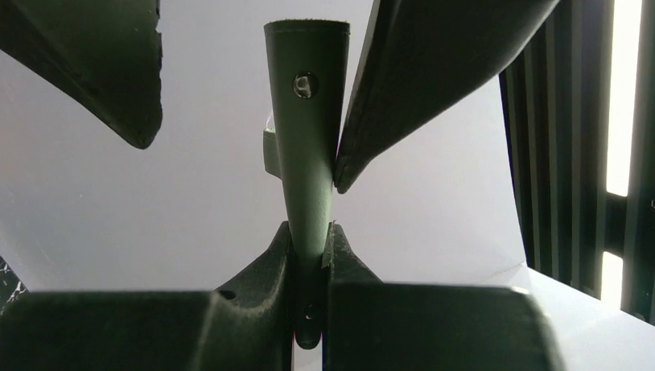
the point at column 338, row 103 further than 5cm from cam Yes
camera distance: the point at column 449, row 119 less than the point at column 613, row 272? Yes
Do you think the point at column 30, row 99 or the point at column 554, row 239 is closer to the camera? point at column 30, row 99
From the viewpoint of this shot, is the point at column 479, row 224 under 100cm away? Yes
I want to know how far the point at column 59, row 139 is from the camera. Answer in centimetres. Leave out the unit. 53.6
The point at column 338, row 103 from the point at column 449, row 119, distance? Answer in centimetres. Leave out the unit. 68.3
